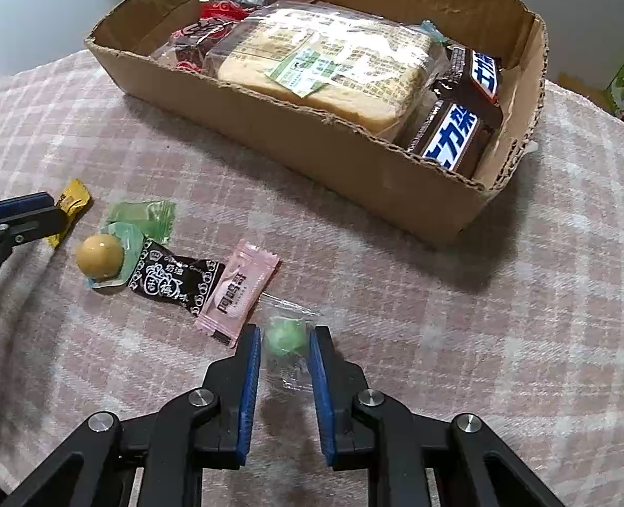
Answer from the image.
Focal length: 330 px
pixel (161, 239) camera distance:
16 cm
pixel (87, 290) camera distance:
16 cm
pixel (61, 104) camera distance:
21 cm
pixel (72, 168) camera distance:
18 cm
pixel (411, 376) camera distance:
14 cm
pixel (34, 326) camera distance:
15 cm
